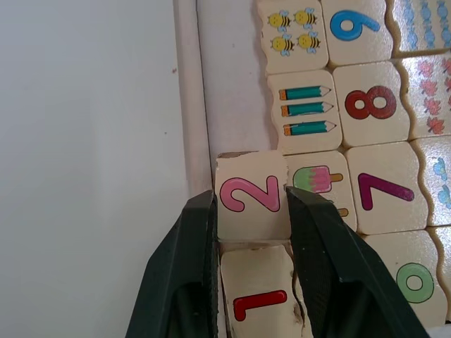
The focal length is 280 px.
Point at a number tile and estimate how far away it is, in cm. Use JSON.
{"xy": [251, 179], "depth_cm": 10.0}
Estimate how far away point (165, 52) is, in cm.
12.6
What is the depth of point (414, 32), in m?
0.118
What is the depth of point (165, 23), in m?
0.128
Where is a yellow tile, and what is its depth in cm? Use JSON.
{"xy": [304, 114], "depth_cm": 11.6}
